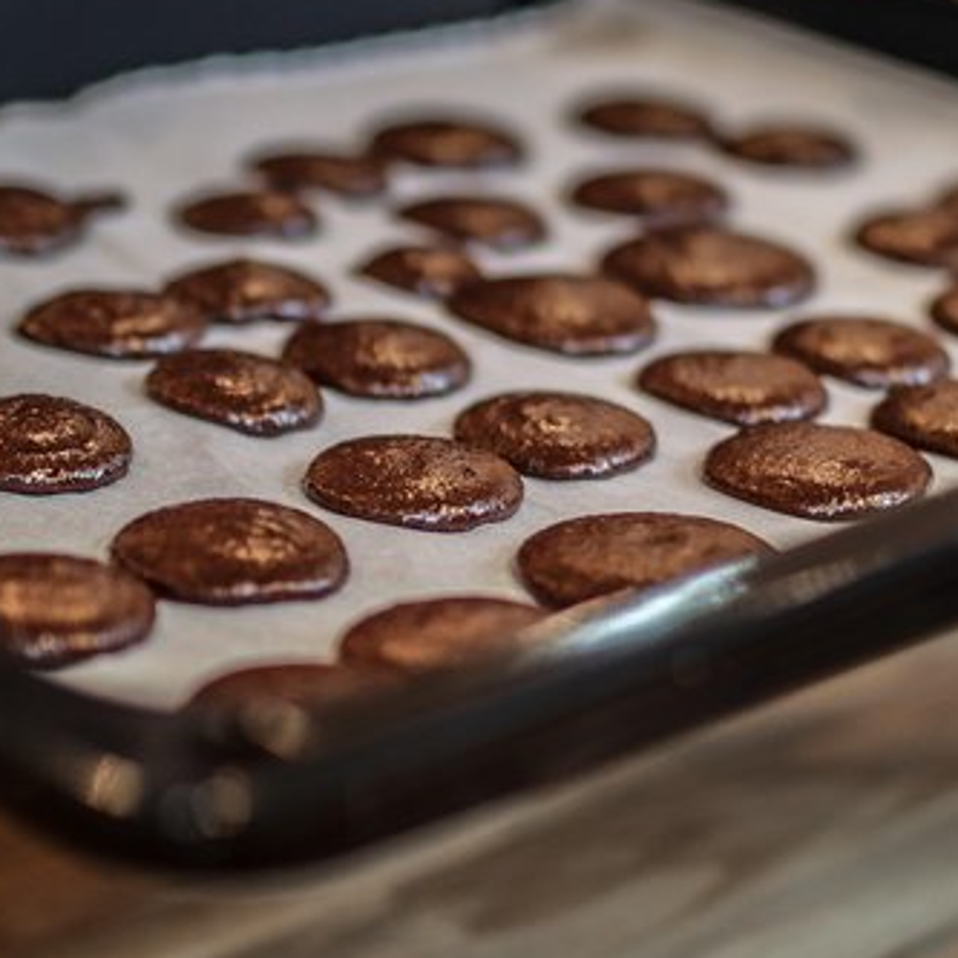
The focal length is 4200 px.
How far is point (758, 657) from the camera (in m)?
0.596
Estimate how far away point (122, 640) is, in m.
0.646
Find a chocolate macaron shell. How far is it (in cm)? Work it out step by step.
Pixel: (625, 553)
Edge pixels: (516, 568), (760, 539)
Size in the image = sqrt((760 - 516)**2 + (568 - 539)**2) = 246 px
Actual size ~ 4.0 cm
Distance from the camera = focal length * actual size / size in the image = 4200 * 4.0 / 246 = 68.3 cm
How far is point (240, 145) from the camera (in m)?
0.872
